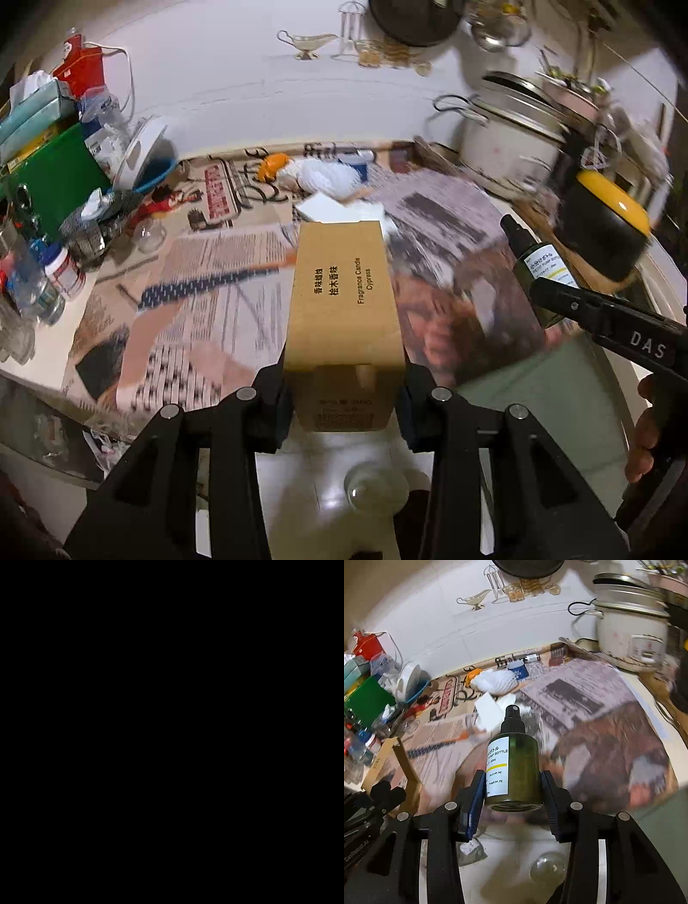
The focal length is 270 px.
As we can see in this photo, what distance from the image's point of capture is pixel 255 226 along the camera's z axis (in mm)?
384

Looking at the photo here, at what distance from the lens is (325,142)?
56.6 cm

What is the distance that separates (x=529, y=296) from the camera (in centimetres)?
14.2

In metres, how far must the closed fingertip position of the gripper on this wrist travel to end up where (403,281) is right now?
0.208

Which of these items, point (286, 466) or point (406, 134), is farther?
point (406, 134)

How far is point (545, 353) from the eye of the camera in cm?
26.2

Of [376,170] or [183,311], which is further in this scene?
[376,170]

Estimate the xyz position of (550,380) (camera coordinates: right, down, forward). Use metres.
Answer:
(0.256, 0.127, 0.236)

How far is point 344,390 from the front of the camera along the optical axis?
87 millimetres

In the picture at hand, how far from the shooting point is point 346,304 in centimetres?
9.5

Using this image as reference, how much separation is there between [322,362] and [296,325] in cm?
1.7

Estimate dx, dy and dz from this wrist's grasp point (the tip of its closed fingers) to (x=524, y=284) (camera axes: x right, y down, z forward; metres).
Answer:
(0.124, -0.031, 0.020)

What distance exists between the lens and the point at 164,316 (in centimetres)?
26.1

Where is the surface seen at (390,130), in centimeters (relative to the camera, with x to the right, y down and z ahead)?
(11.6, -36.3, 57.9)

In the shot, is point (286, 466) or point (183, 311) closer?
point (286, 466)

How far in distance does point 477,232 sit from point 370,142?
345 millimetres

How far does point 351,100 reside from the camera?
509mm

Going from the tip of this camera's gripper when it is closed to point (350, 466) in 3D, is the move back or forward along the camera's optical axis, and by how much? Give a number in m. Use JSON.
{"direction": "forward", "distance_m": 0.051}

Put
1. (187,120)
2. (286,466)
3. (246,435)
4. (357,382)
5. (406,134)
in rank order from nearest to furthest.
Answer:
(246,435) < (357,382) < (286,466) < (187,120) < (406,134)

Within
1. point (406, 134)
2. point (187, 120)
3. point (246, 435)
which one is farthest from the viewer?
point (406, 134)

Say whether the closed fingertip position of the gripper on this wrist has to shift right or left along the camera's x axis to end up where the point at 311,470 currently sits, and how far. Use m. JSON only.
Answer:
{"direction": "left", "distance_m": 0.026}

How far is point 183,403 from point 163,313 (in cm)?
12.0

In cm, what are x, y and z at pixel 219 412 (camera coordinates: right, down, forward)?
(-3.7, 4.0, 6.5)

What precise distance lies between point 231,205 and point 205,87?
0.308 m

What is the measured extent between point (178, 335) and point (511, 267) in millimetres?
467

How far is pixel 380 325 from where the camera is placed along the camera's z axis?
3.50 inches

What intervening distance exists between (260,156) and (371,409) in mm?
600
